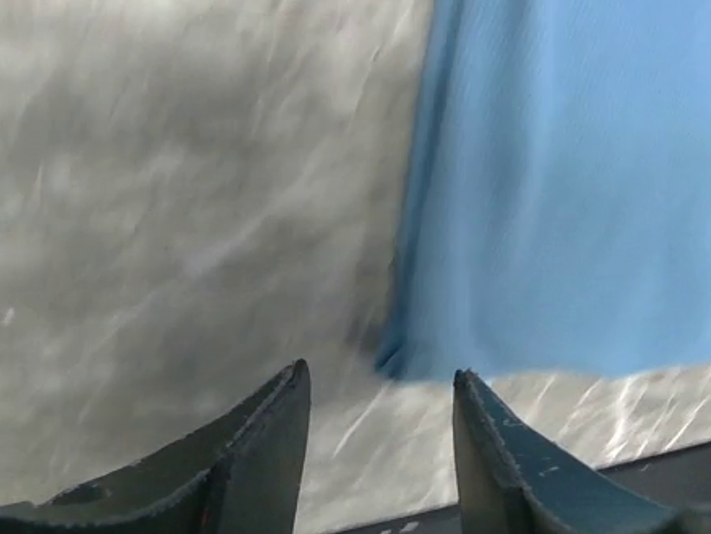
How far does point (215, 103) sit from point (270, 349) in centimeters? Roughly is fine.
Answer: 6
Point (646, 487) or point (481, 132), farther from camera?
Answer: point (646, 487)
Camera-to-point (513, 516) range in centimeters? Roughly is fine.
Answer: 7
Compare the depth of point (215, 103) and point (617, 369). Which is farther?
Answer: point (617, 369)
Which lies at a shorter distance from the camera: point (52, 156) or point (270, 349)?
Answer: point (52, 156)
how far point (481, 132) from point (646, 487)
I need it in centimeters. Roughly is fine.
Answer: 21
